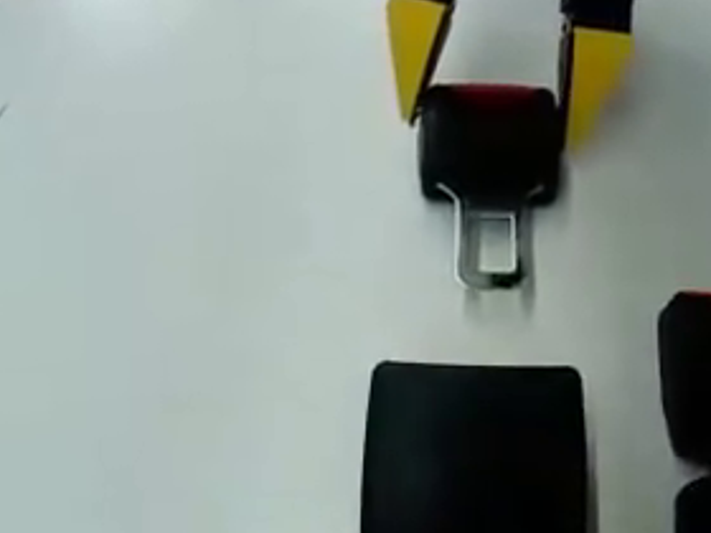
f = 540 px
* **deeper object, the surface at x=26, y=196 vs the surface at x=288, y=483:** The surface at x=26, y=196
* **shallower of the surface at x=318, y=85 and the surface at x=242, y=397:** The surface at x=242, y=397
* **larger camera distance the surface at x=227, y=54 or the surface at x=488, y=130:** The surface at x=227, y=54
* **the surface at x=209, y=341 z-depth:** 17 cm
* **distance the surface at x=26, y=196 to the surface at x=288, y=483:** 22 cm
* **the surface at x=318, y=85 ↔ the surface at x=242, y=397 distance:** 16 cm
* **distance between the surface at x=209, y=341 and the surface at x=227, y=54:** 18 cm
